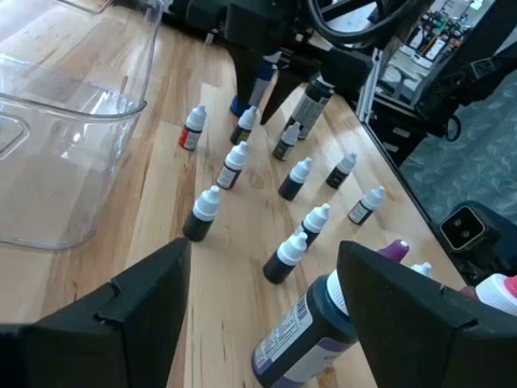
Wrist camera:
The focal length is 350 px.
Figure out whether the small bottle near (293, 182) lies left or right of the hand. Answer: Right
How far in front of the tool tip does the white-capped bottle near (369, 203) sit along the gripper's axis, ignoring sideways offset, in inches? Answer: 9.7 inches
Left of the end effector or right of it, where's the white-capped bottle near (369, 203)? Answer: Right
Tell me the along-axis distance from the gripper's tips to the small bottle near (293, 182). Measure in inches. Answer: 9.5 inches
